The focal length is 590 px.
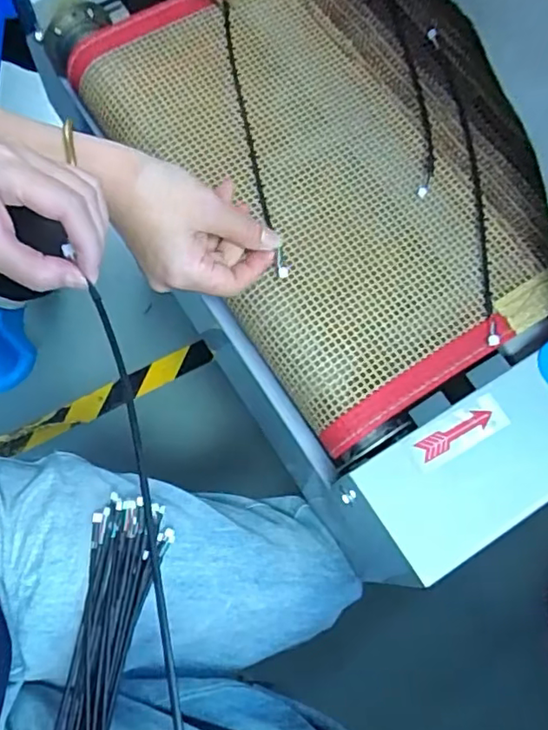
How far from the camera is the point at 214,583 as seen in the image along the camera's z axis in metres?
0.46

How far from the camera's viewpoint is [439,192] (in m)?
0.47

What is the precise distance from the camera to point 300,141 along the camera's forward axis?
488 mm

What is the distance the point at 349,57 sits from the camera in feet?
1.67

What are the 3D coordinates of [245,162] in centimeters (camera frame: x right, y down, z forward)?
(-2.3, -15.8, 47.5)

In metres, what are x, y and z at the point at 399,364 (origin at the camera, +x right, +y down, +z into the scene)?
(0.089, 0.000, 0.424)

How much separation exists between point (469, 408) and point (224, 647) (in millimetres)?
280

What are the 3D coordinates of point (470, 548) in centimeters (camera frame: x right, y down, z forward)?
(12.5, 11.7, 37.7)

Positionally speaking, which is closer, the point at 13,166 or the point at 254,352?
the point at 13,166

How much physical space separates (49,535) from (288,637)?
21.8cm

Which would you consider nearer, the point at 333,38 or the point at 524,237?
the point at 524,237

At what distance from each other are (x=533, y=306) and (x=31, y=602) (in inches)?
16.90

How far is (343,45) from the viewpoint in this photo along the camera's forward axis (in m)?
0.51

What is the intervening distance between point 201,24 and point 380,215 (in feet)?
0.73

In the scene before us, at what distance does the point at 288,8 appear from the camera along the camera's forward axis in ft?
1.70

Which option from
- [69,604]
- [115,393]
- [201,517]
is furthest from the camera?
[115,393]

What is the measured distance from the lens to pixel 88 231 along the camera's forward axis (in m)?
0.29

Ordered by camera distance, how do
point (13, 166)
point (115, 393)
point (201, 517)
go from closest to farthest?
point (13, 166) < point (201, 517) < point (115, 393)

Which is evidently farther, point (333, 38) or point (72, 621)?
point (333, 38)

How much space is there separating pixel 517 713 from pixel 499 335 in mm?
740

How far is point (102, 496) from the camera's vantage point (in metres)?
0.47

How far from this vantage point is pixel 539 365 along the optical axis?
1.400ft

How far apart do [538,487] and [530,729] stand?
69.8cm
